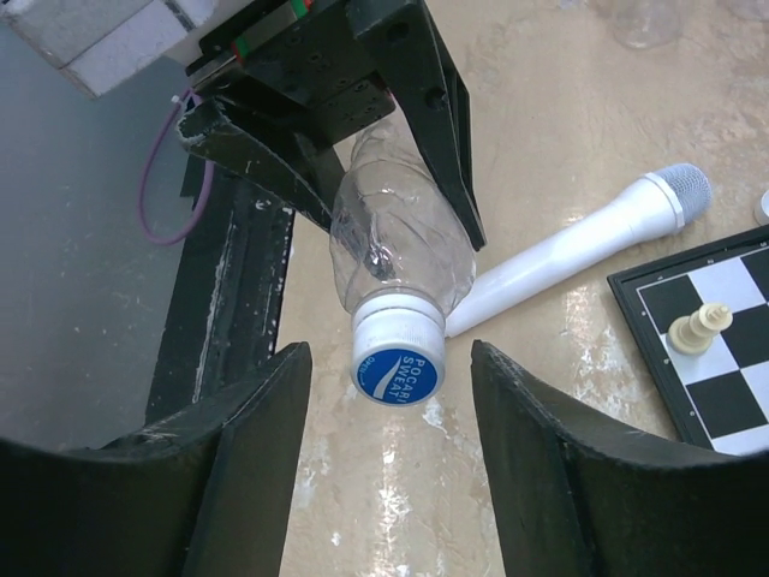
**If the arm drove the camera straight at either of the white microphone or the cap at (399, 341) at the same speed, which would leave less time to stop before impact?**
The cap

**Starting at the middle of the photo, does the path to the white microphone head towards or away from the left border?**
Away from

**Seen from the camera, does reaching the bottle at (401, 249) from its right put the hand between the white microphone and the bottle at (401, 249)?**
Yes

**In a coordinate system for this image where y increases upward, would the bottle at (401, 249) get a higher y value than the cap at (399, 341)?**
Yes

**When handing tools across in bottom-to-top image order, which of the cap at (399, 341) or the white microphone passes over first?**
The cap

